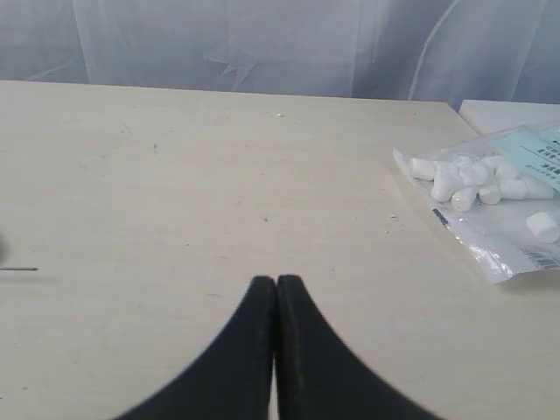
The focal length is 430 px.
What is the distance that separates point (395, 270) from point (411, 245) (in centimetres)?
4.2

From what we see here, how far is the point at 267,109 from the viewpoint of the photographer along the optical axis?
63.6 cm

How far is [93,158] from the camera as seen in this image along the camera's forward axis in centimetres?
48.1

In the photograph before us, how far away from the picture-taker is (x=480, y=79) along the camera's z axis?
0.803 m

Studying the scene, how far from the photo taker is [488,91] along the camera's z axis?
0.817 meters

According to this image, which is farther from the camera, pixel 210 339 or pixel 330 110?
pixel 330 110

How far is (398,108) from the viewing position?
2.254 feet

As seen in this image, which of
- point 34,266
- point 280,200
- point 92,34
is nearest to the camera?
point 34,266

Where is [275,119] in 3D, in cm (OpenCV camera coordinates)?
(-0.5, -10.2, 61.0)

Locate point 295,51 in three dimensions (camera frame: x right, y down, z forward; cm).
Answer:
(2.9, -24.5, 75.7)

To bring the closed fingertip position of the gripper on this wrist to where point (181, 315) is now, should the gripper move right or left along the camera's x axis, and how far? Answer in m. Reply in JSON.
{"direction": "left", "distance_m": 0.071}

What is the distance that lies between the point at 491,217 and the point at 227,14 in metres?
0.516

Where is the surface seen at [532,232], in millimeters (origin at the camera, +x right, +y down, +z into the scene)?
(249, 40, 428)

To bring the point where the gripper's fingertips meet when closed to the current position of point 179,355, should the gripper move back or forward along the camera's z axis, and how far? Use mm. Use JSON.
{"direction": "forward", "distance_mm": 172}

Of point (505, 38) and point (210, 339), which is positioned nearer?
point (210, 339)

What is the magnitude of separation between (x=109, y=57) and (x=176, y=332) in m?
0.599

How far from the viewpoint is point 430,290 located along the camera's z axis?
0.362 metres

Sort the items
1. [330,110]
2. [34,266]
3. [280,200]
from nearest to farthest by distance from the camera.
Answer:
[34,266] < [280,200] < [330,110]

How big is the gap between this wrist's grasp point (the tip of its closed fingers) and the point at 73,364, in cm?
22.3

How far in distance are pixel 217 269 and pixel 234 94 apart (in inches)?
14.93

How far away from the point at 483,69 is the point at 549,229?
0.472 m

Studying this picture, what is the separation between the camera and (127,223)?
1.302 feet

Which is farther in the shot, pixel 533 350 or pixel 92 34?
pixel 92 34

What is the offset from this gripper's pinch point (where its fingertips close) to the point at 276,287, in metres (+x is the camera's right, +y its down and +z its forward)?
(0.000, -0.008, -0.011)

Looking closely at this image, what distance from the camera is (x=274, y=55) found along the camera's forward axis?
2.492 feet

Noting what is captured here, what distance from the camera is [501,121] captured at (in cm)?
64.4
